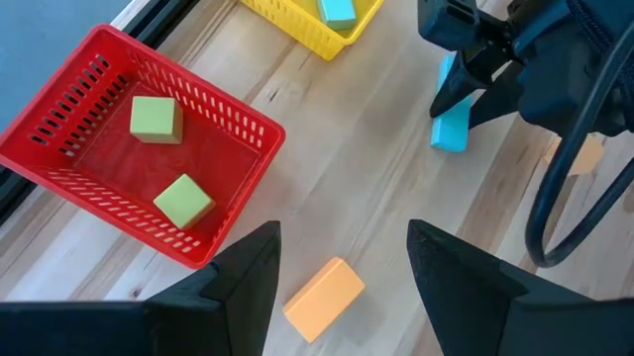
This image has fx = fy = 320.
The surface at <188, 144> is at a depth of twenty-seven centimetres.
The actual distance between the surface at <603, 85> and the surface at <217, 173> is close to twenty-five centimetres.
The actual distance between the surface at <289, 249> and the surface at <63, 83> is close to twenty centimetres.
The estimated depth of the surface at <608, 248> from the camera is thirty-two centimetres.
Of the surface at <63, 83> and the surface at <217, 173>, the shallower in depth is the surface at <63, 83>.
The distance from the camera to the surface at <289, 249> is twenty-seven centimetres.
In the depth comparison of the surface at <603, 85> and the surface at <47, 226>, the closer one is the surface at <603, 85>.
